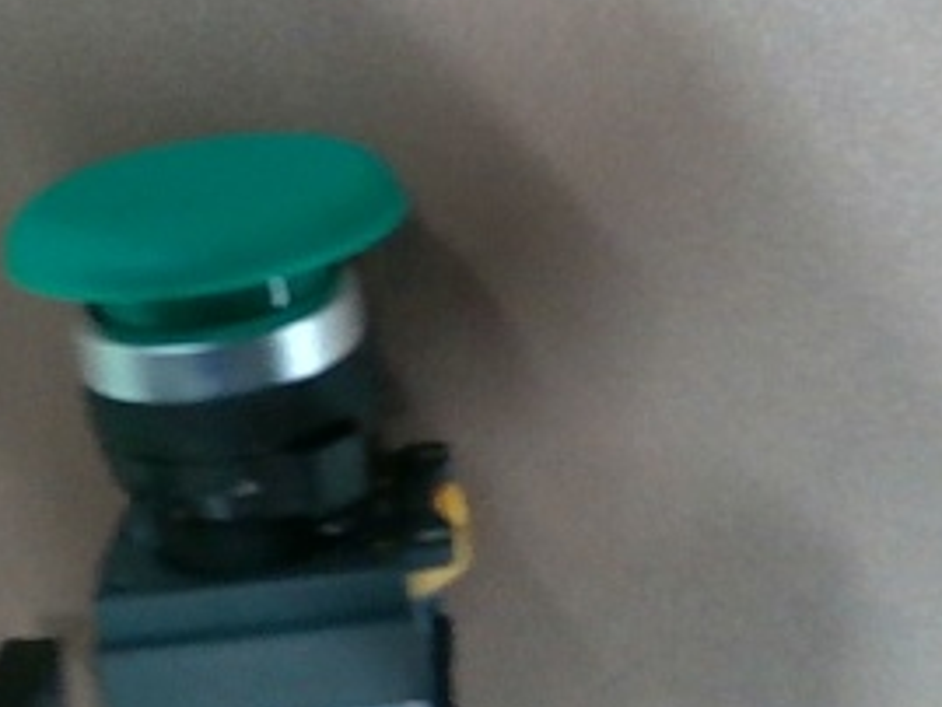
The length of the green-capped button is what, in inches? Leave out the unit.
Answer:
1.6
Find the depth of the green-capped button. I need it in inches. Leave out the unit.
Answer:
5.1
